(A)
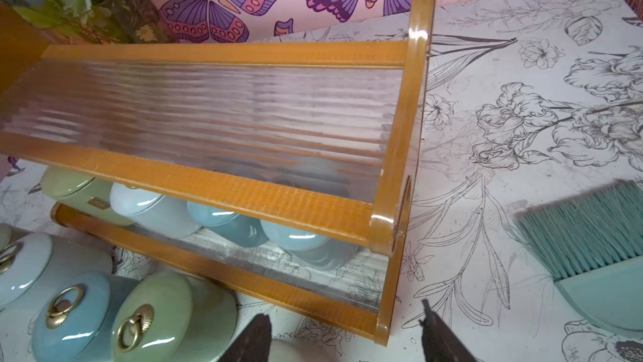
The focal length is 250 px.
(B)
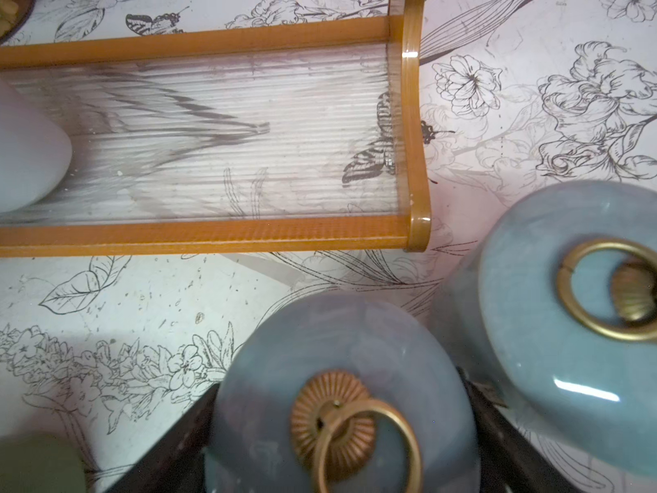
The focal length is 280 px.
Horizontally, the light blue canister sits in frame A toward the left.
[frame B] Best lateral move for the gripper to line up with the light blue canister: right.
